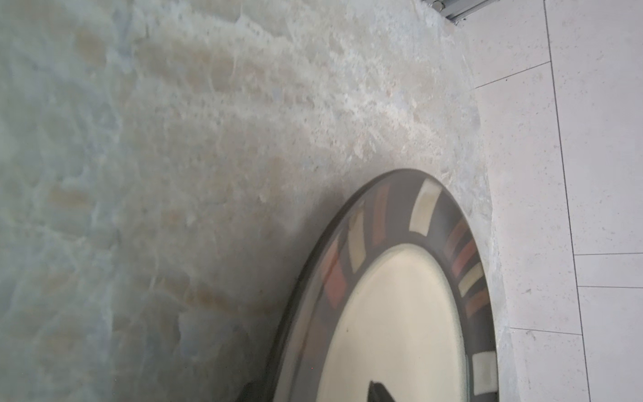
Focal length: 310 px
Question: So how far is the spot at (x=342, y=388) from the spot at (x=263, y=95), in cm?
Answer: 10.7 cm

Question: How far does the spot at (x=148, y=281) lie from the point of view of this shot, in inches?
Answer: 3.0 in

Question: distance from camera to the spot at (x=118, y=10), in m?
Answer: 0.082 m

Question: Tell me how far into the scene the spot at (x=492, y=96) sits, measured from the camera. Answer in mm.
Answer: 397 mm

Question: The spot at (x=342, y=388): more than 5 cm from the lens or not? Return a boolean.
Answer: true

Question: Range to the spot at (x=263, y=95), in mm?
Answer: 115 mm

